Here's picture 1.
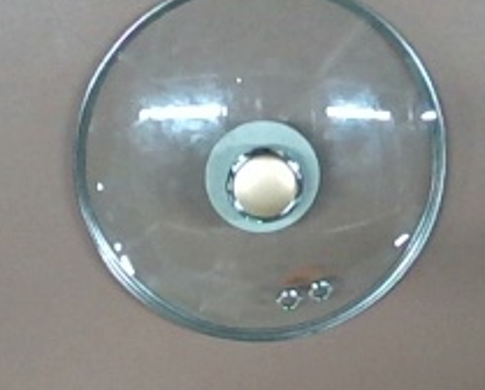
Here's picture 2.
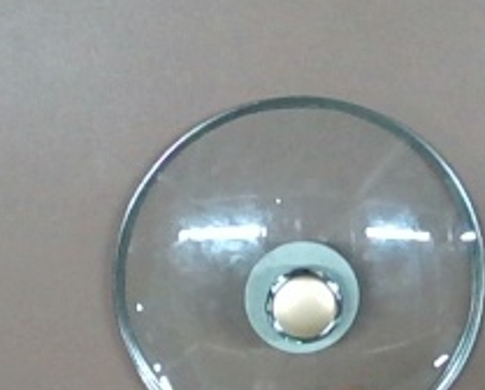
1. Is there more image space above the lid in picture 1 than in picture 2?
no
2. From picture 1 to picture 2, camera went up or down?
up
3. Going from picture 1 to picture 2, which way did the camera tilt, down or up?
up
